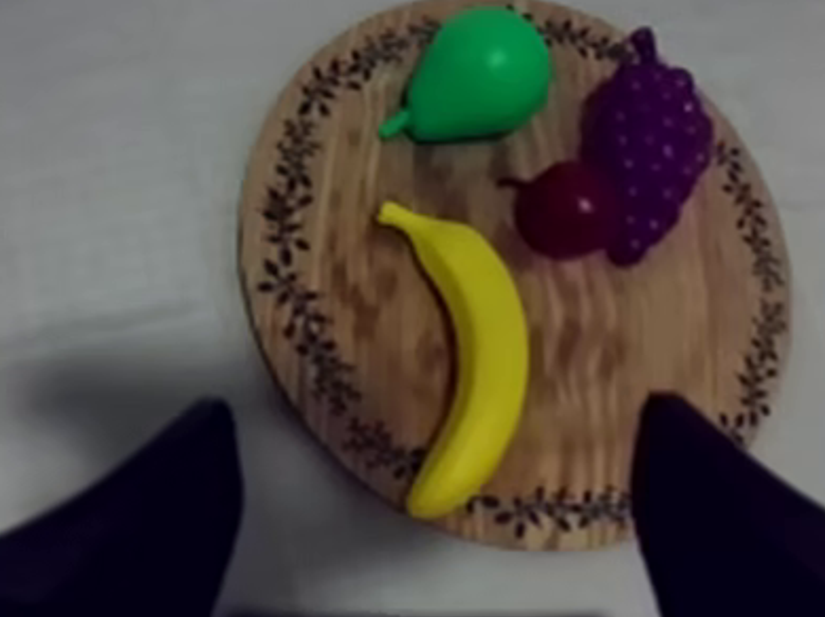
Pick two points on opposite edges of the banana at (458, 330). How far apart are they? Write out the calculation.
Actual size ≈ 12.5 cm
Opposite edges: (448, 223), (474, 494)
Apparent size = √((474 − 448)² + (494 − 223)²) = 272 px
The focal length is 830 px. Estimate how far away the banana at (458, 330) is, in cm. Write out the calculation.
Distance from the camera = focal length × actual size / apparent size = 830 × 12.5 / 272 = 38.1 cm
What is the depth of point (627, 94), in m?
0.41
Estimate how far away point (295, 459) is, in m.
0.35
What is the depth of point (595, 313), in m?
0.42
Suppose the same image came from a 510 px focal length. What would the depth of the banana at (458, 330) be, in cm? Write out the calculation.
Distance from the camera = focal length × actual size / apparent size = 510 × 12.5 / 272 = 23.4 cm
